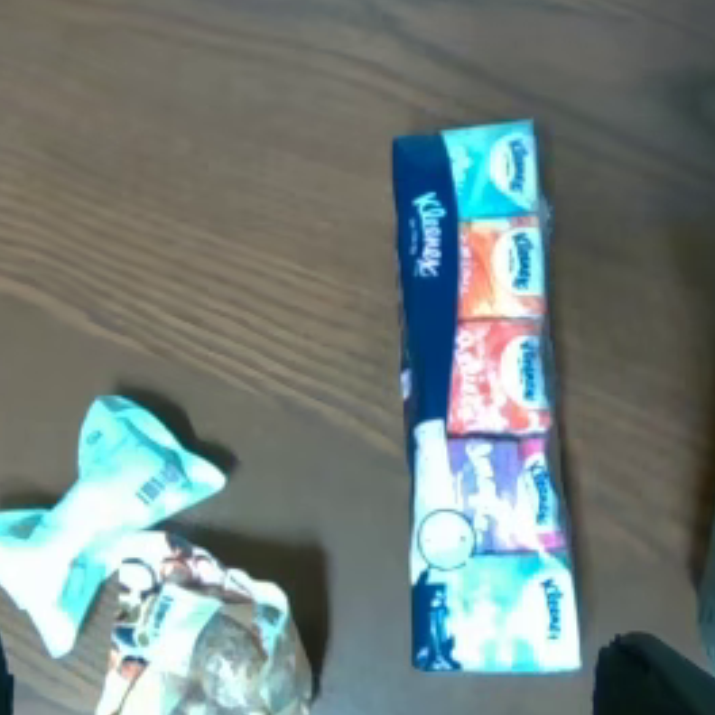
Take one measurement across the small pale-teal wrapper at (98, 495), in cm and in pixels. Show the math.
Actual span ≈ 11.9 cm
Edge pixels: (6, 594), (165, 424)
Span in the image = √((165 - 6)² + (594 - 424)²) = 233 px
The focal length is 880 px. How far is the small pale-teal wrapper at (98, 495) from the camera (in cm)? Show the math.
Distance = focal length · actual span / span in the image = 880 · 11.9 / 233 = 44.9 cm
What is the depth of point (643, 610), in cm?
43.5
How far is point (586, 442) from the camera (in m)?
0.460
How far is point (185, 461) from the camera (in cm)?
46.7
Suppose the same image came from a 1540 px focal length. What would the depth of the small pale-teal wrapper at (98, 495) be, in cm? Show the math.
Distance = focal length · actual span / span in the image = 1540 · 11.9 / 233 = 78.7 cm
